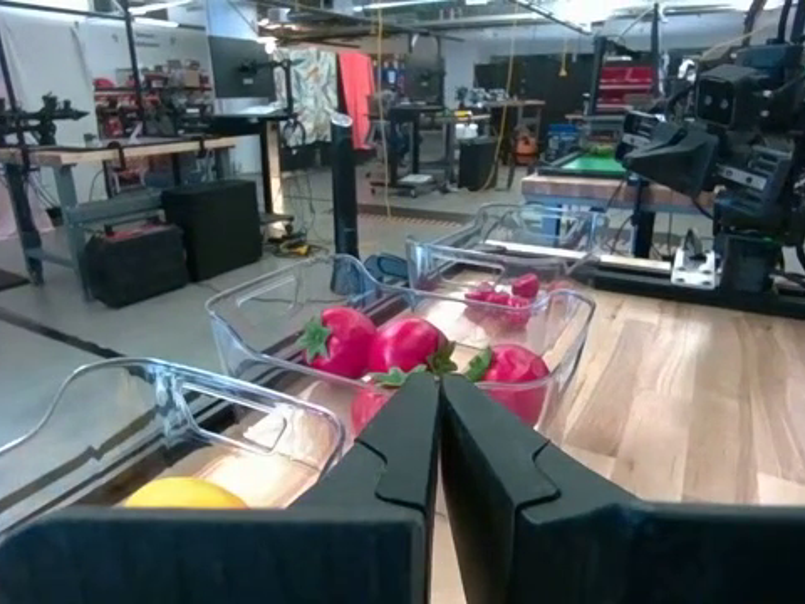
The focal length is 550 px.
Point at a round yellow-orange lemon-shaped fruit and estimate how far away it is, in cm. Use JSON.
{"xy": [176, 492], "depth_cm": 28.7}
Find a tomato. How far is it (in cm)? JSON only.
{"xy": [337, 338], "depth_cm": 46.0}
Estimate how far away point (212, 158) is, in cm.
421.4
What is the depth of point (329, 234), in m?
4.188
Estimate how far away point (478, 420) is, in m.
0.083
